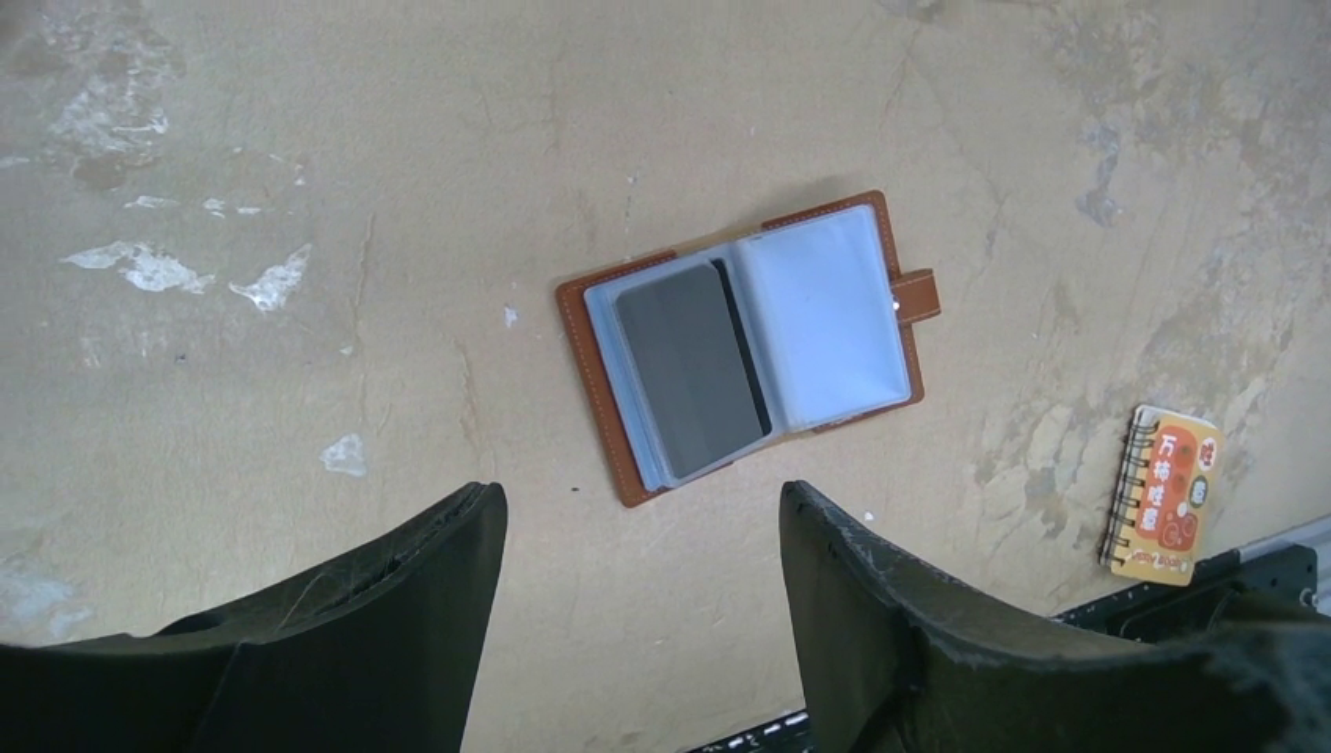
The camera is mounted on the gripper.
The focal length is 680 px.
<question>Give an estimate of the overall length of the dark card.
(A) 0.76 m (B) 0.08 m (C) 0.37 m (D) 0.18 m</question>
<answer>(B) 0.08 m</answer>
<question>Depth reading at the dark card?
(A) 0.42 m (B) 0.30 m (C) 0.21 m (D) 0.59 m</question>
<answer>(B) 0.30 m</answer>
